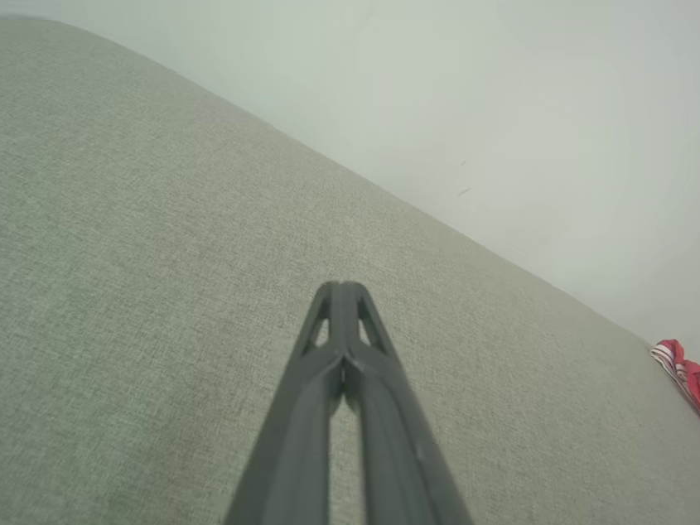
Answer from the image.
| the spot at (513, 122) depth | 24.2 in. |
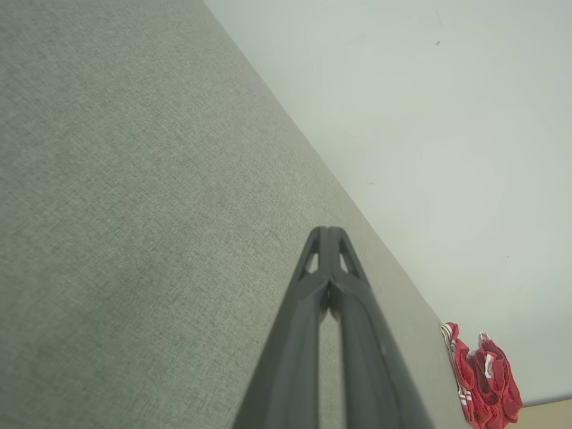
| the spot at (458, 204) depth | 25.8 in. |
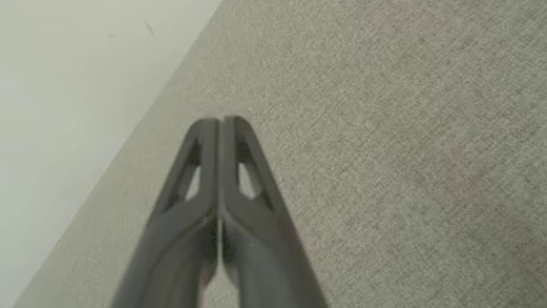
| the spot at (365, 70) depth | 10.3 in. |
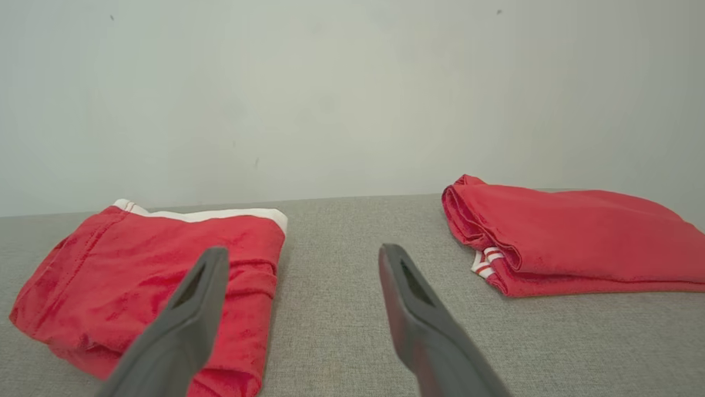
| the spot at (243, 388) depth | 7.9 in. |
